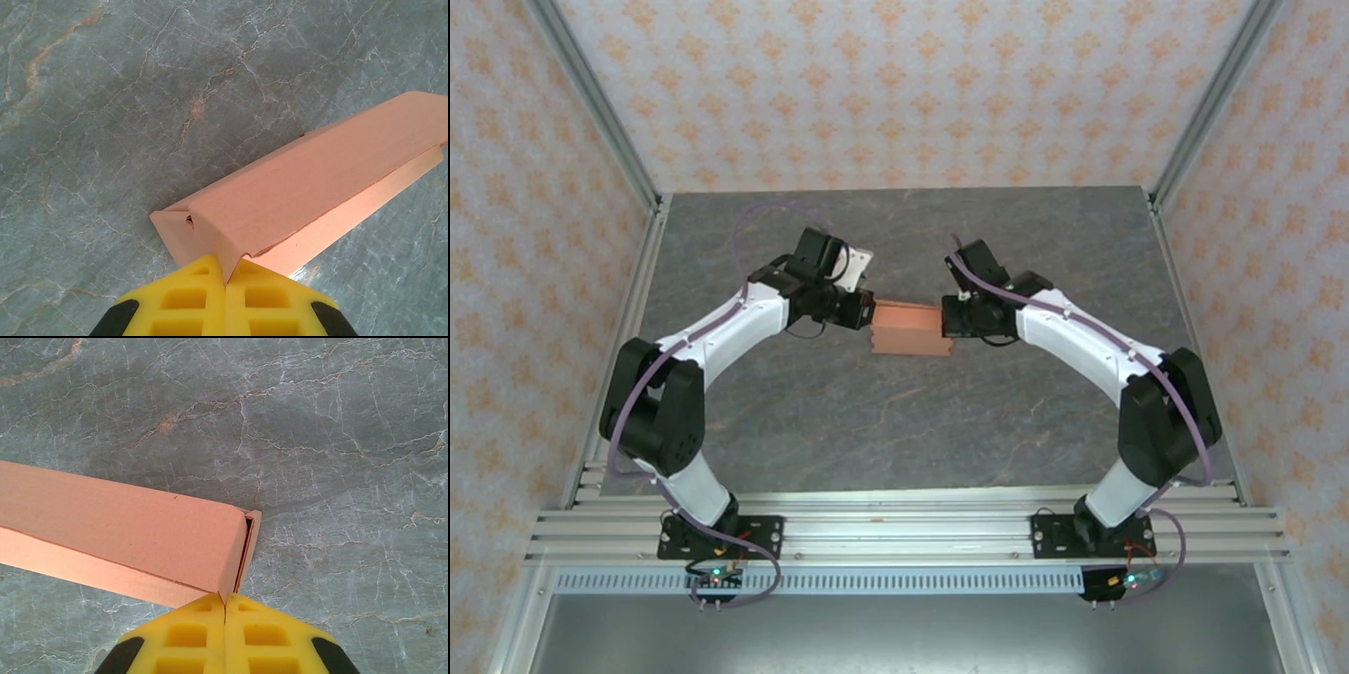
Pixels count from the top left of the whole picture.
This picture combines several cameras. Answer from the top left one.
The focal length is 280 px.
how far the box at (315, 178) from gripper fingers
4.7 centimeters
